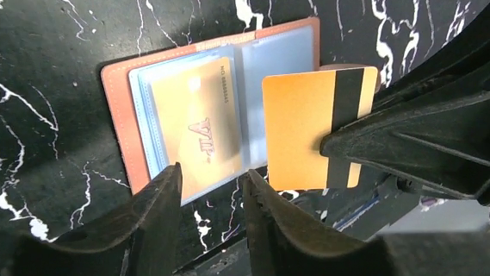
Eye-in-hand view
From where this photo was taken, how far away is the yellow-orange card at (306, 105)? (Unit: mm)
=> 170 mm
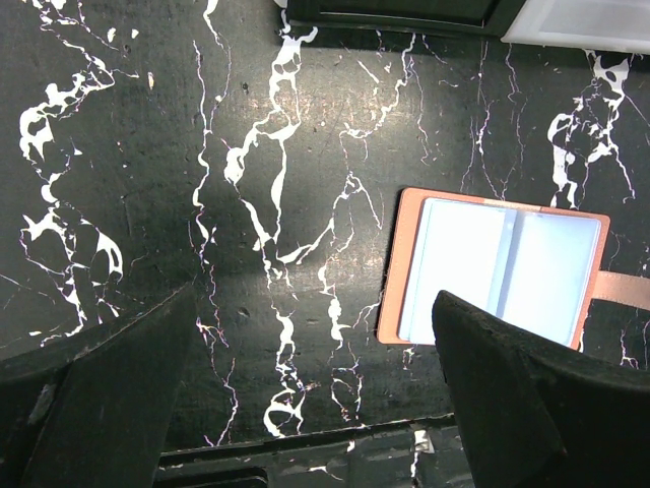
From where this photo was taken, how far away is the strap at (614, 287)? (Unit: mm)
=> 289 mm
